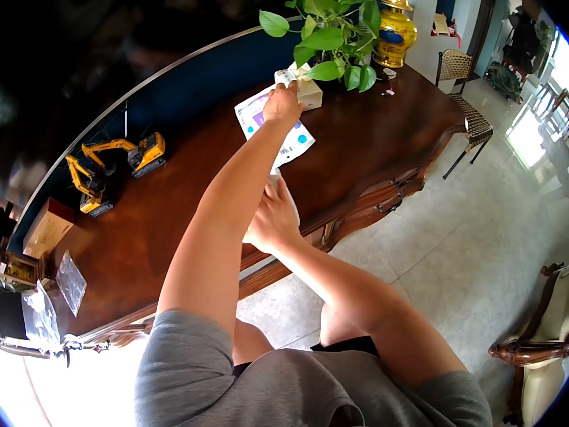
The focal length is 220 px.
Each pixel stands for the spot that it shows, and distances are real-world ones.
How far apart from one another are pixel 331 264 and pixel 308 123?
34.4 centimetres

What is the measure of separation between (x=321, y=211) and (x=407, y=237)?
26.22 inches

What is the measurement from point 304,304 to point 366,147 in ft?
2.048

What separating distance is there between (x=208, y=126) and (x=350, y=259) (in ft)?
2.497

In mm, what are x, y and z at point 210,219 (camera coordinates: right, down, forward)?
(-91, 8, 258)

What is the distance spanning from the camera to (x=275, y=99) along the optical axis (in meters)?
0.409

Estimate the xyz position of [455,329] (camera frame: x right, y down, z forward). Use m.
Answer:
(0.850, 0.566, 0.709)

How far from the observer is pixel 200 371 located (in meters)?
0.140

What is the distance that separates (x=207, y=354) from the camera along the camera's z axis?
0.158m

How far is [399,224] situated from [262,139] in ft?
2.687

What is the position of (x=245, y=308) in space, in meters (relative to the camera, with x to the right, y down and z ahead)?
(-0.167, 0.408, 0.868)

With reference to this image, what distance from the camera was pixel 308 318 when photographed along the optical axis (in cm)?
80.8

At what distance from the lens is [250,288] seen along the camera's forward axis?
0.780 metres

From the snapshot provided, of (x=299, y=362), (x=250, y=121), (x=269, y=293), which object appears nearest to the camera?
(x=299, y=362)

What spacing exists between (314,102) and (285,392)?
609 mm

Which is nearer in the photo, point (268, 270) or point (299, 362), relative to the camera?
point (299, 362)

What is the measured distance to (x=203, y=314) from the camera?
0.617 ft

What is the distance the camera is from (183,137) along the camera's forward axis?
0.557 meters

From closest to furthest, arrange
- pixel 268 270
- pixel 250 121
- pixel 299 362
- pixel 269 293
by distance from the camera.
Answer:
pixel 299 362
pixel 250 121
pixel 268 270
pixel 269 293

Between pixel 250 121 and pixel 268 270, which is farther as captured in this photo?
pixel 268 270

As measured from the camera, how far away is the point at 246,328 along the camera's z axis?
635mm

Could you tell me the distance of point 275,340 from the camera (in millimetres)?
815
